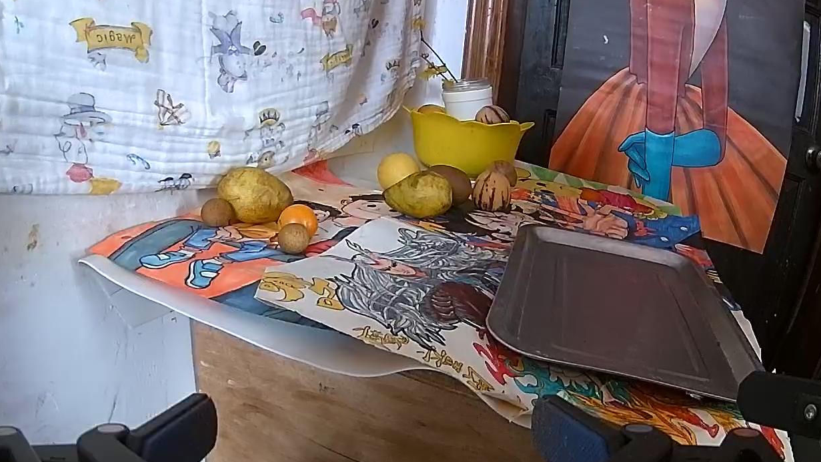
[request] To pick up the white jar, how wide is it across?
[reply] Approximately 7.9 cm.
[request] For the yellow-green fruit and the girl, whose distance to the camera is larger?
[reply] The girl, I'd say.
